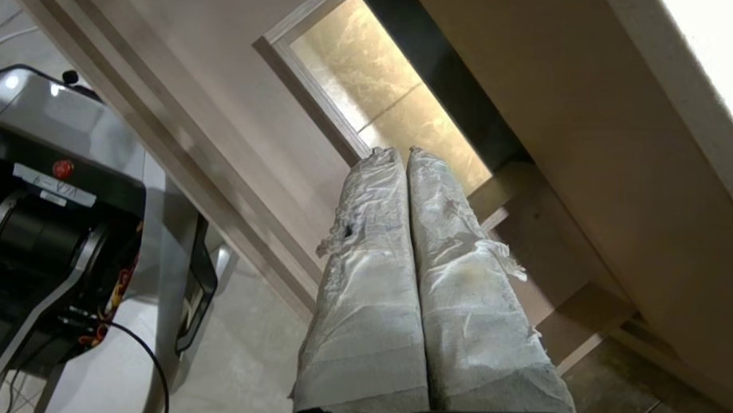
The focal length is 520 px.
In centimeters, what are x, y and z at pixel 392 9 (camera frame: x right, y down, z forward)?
(4.2, -32.6, 84.2)

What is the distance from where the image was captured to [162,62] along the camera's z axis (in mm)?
768

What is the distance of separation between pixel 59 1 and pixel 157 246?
0.365m

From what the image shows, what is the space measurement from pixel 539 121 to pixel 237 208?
40.8 centimetres

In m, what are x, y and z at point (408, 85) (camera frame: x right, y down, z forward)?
(0.070, -0.206, 0.872)

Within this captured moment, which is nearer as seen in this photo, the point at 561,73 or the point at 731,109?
the point at 731,109

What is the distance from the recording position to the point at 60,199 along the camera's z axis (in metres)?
0.749

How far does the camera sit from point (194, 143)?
721mm

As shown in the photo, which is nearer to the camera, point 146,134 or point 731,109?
point 731,109

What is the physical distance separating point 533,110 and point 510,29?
0.415 feet

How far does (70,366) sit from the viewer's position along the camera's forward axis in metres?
0.783

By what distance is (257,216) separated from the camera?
29.86 inches

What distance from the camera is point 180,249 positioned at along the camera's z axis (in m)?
0.812

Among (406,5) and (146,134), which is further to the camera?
(406,5)

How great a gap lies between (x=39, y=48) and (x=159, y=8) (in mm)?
258

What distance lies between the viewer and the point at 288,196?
83.6 cm

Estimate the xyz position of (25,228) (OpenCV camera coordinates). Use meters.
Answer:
(-0.525, 0.033, 0.773)

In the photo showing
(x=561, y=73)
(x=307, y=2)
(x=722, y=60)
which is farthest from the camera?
(x=307, y=2)

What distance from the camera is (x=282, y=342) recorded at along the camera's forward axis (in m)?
1.033

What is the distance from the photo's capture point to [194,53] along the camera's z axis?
0.776 meters

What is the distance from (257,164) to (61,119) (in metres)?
0.292

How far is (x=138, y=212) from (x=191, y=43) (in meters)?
0.271

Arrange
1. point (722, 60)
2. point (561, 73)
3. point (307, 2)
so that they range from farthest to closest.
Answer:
1. point (307, 2)
2. point (561, 73)
3. point (722, 60)
